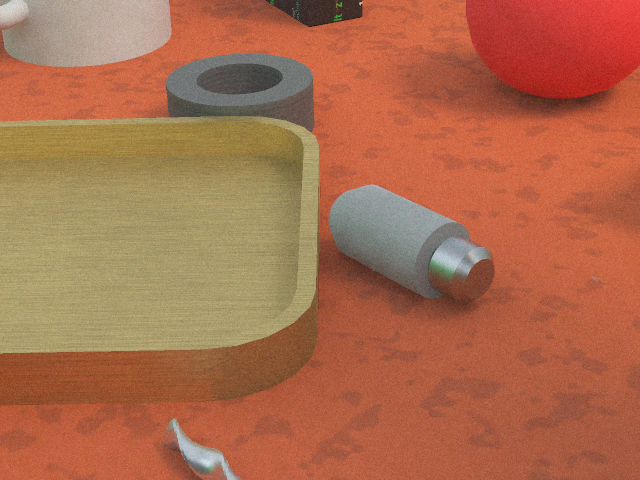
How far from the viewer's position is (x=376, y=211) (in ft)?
1.150

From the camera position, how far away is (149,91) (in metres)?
0.498

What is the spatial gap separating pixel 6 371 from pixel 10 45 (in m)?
0.267

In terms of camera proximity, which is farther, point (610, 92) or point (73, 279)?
point (610, 92)

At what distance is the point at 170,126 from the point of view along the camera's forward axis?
428mm

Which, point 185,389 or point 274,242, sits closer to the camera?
point 185,389

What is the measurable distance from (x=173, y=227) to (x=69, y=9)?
0.169 meters

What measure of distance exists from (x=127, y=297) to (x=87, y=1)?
0.206 metres

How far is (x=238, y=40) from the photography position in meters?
0.550

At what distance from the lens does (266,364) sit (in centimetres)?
30.8

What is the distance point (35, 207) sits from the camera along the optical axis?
0.400 meters

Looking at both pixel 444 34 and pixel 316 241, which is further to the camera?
pixel 444 34

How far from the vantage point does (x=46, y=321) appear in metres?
0.338

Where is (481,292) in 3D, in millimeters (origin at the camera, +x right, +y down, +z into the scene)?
(44, 14, 337)

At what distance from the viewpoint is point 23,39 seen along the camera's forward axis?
1.729 ft

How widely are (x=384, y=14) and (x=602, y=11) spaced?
0.159 meters

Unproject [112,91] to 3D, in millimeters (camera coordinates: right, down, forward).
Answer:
(-84, -60, 499)
